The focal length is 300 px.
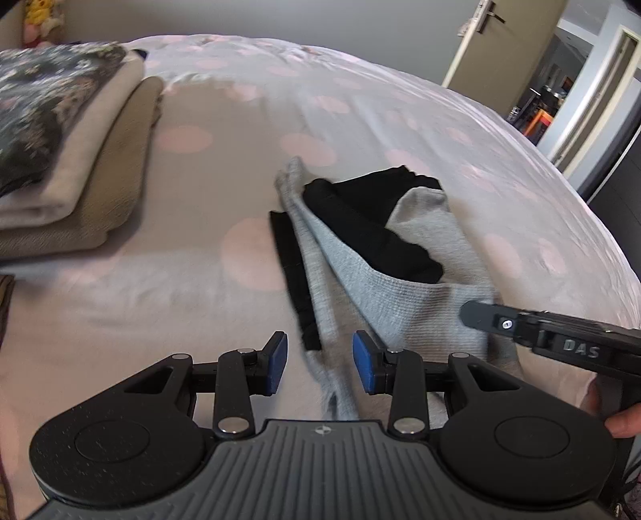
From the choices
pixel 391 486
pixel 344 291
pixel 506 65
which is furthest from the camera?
pixel 506 65

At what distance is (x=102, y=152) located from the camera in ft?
0.63

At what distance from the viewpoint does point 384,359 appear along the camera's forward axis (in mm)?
102

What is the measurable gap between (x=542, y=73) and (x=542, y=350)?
5804mm

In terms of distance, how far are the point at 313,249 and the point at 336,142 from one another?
217 millimetres

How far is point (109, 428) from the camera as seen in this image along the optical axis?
0.159ft

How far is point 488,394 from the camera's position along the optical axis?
65mm

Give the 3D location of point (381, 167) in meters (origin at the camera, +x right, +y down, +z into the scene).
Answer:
(0.079, -0.133, 0.375)

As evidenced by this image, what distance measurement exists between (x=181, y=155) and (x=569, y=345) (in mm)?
374

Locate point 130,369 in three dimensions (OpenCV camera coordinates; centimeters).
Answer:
(-12.4, 6.6, 15.7)

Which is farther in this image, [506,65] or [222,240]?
[506,65]

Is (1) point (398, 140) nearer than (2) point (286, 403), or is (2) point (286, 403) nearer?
(2) point (286, 403)

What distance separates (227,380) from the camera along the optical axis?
0.08m

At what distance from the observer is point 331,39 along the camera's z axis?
134.1 cm

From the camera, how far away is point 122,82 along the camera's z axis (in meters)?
0.22

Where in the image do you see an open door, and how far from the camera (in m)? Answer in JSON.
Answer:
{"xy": [501, 52], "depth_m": 1.316}

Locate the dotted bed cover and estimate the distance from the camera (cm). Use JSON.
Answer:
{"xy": [361, 112], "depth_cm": 48.7}

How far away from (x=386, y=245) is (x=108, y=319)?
0.687ft

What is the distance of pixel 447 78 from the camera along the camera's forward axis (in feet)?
4.92
